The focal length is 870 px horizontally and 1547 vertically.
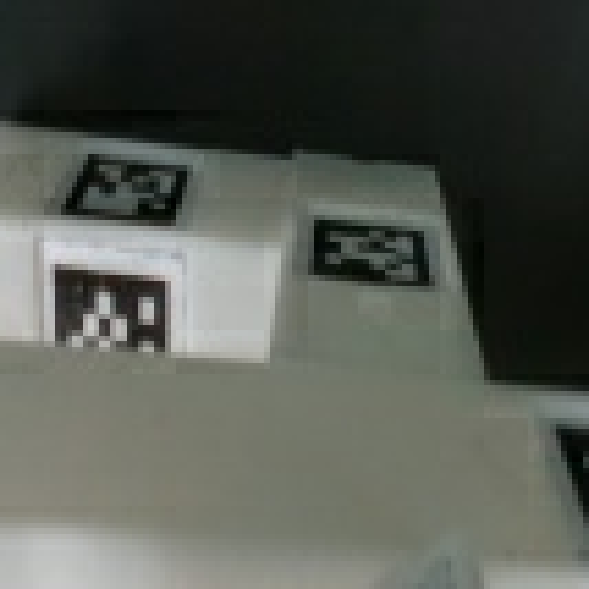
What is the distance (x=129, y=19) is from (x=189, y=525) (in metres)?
0.101

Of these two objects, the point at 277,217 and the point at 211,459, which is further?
the point at 277,217

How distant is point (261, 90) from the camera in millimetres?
180

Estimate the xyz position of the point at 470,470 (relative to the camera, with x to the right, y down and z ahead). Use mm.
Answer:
(20, 11, 98)

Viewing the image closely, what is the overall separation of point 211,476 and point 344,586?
1.8 centimetres

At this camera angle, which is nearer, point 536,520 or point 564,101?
point 536,520

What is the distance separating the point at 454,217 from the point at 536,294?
0.021 m

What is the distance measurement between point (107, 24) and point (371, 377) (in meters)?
0.089

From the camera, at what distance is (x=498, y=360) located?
7.38 inches

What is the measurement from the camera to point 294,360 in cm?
11.6

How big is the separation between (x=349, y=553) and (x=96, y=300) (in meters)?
0.081

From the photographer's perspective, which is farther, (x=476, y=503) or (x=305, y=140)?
(x=305, y=140)

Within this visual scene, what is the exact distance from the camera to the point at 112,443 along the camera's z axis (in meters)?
0.101

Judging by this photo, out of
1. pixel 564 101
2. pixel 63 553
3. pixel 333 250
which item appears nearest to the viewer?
pixel 63 553

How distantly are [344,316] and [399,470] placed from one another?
33 millimetres

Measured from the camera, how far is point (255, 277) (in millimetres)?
153

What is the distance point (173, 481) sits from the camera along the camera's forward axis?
9.6cm

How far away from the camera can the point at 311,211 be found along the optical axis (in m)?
0.158

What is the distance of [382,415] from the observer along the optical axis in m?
0.106

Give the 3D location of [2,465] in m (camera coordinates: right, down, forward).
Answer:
(-0.031, 0.010, 0.097)

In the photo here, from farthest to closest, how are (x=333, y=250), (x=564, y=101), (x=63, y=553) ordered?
(x=564, y=101)
(x=333, y=250)
(x=63, y=553)

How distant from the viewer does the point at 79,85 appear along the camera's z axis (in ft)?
0.595

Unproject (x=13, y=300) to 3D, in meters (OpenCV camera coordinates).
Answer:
(-0.049, 0.001, 0.157)
